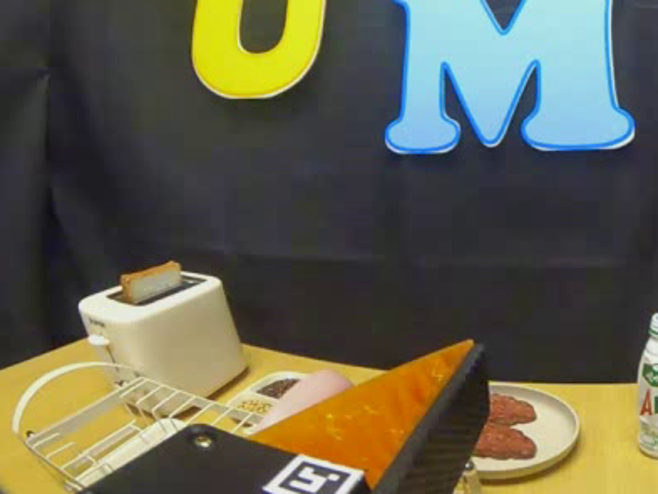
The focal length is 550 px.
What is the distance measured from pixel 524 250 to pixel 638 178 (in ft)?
0.622

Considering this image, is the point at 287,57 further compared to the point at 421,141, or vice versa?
the point at 287,57

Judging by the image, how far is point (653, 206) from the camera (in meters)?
0.602

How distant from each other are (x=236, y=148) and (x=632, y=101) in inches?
24.38

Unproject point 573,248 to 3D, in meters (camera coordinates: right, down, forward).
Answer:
(0.316, 0.006, 0.667)

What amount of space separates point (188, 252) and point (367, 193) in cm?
39.6

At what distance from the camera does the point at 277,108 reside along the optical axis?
2.774 ft

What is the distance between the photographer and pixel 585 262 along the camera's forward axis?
664mm

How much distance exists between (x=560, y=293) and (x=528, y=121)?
0.270 meters

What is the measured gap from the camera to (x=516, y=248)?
707mm

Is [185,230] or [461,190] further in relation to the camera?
[185,230]

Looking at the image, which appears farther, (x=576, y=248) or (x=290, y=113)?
(x=290, y=113)

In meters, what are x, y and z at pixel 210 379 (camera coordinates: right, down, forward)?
(-0.191, 0.213, 0.756)

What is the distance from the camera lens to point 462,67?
26.98 inches

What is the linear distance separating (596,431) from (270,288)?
0.553 metres

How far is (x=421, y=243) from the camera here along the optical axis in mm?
776

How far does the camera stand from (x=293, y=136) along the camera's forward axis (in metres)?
0.840

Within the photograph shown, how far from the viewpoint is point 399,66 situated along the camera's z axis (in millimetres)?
733

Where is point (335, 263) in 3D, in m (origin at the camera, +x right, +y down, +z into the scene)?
(0.010, 0.028, 0.852)

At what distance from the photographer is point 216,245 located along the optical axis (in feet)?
3.146

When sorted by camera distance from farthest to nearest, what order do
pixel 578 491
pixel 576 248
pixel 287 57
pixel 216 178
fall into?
pixel 216 178 → pixel 287 57 → pixel 576 248 → pixel 578 491

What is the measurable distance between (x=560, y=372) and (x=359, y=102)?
523 millimetres

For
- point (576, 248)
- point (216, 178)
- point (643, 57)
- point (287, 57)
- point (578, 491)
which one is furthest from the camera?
point (216, 178)
